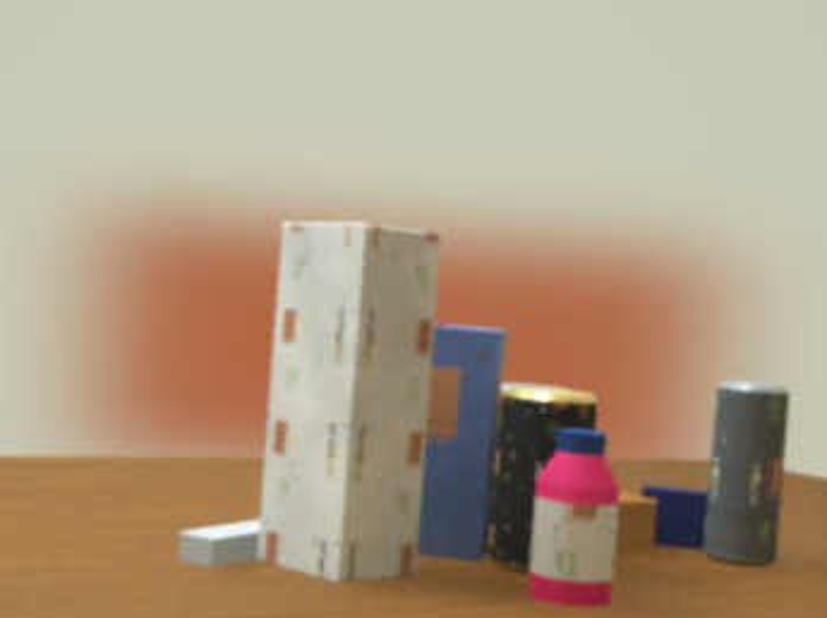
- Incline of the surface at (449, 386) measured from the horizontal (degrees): 90
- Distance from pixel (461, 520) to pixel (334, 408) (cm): 16
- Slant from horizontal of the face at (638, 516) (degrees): 90
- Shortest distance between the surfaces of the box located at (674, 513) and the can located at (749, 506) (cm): 1
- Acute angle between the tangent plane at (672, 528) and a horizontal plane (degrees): 90
